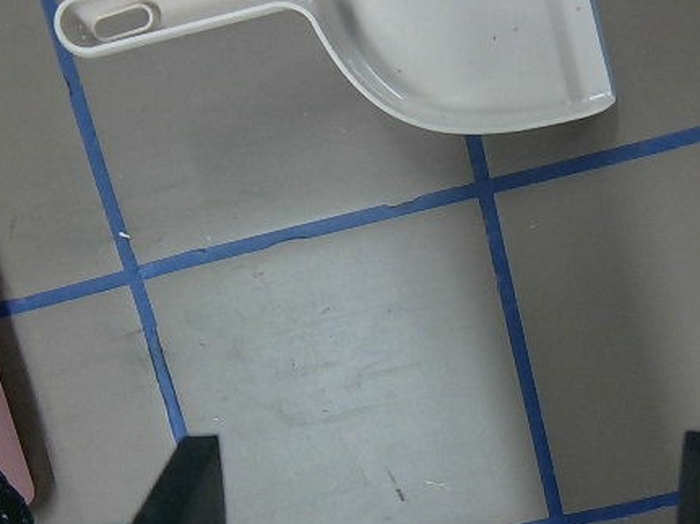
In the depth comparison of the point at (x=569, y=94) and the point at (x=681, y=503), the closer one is the point at (x=681, y=503).
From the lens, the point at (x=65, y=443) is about 536 mm away.
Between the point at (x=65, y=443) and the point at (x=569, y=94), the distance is 410 mm.
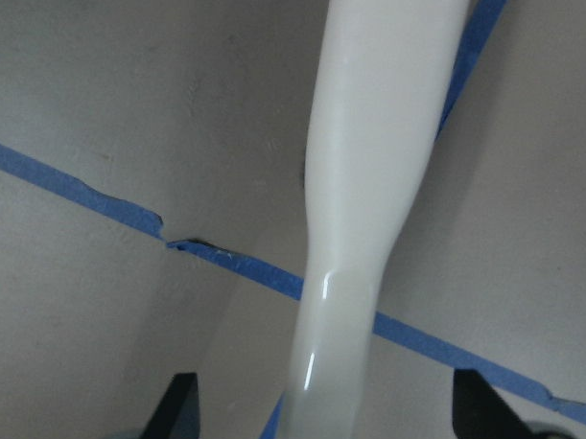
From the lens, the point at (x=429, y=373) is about 202 mm away.
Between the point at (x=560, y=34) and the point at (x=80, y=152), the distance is 197 mm.
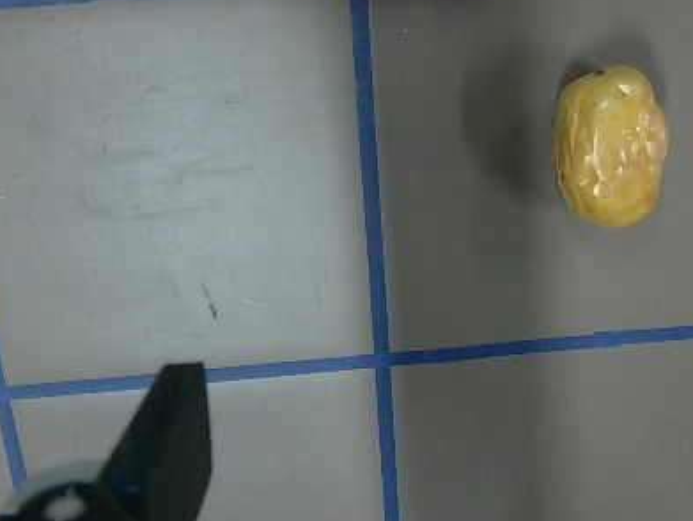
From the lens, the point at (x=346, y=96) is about 468 mm away.
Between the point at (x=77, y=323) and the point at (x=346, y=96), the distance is 214 mm.
